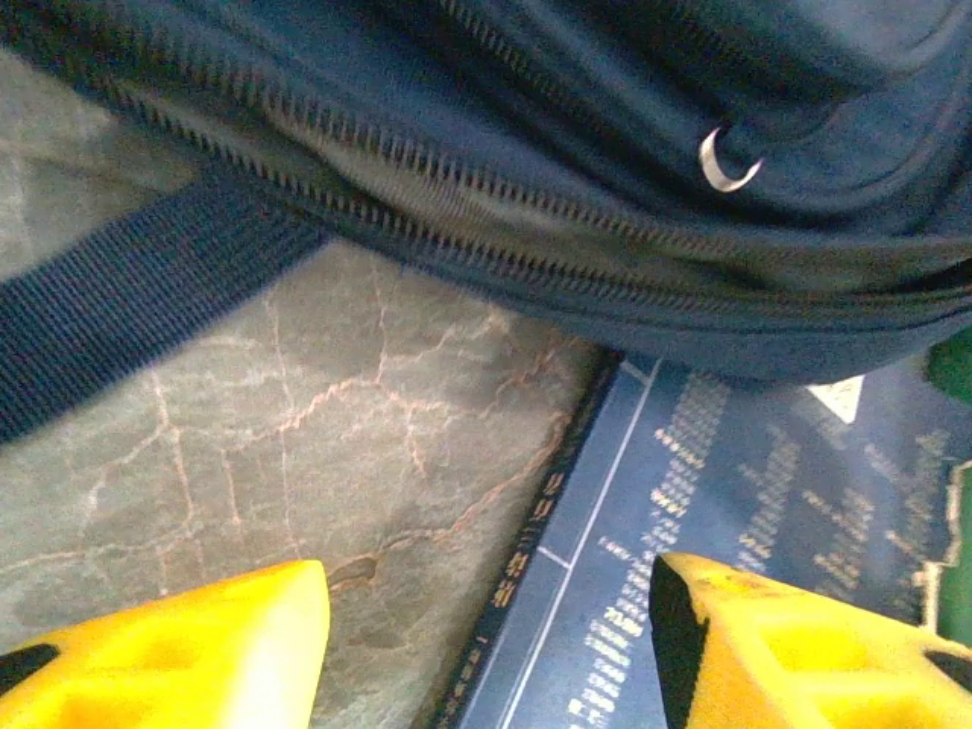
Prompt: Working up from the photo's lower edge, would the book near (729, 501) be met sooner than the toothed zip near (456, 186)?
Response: yes

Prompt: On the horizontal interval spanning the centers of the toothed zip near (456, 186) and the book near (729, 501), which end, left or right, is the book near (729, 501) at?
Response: right

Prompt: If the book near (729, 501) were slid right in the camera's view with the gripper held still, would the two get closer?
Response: no

